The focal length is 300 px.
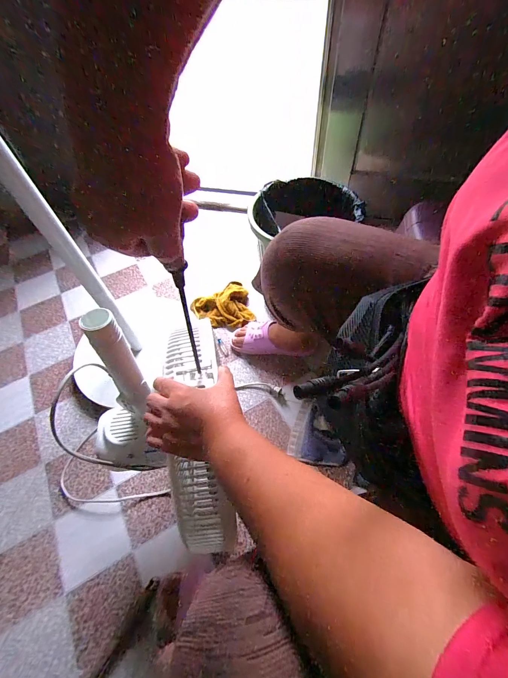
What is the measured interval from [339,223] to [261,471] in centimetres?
33.7

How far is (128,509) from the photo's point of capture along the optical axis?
0.661 metres

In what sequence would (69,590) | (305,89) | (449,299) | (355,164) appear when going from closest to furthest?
(449,299)
(69,590)
(305,89)
(355,164)

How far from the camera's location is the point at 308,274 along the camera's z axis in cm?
42.3

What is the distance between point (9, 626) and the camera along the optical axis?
0.570 m

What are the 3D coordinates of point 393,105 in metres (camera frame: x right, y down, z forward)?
(0.420, -0.704, 0.894)

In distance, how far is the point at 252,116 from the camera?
952 mm

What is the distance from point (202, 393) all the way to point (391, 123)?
1070 mm

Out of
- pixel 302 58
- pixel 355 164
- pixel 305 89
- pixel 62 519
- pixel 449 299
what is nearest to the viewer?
pixel 449 299

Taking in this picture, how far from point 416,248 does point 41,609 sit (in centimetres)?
91.7

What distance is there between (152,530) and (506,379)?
730 millimetres

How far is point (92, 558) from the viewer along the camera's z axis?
2.027ft

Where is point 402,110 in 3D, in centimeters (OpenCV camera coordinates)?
(45.0, -69.1, 89.6)

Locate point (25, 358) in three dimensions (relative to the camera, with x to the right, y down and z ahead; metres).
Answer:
(-0.658, 0.055, 0.855)

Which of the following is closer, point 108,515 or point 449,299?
point 449,299

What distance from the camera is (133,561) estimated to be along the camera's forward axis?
616mm

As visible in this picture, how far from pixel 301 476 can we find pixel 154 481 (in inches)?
22.12

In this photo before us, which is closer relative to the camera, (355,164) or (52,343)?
(52,343)

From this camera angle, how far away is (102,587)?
594mm

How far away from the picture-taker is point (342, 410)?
748mm

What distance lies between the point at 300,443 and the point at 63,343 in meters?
0.768

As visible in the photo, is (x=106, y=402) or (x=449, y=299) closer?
(x=449, y=299)

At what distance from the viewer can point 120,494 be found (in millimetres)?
673
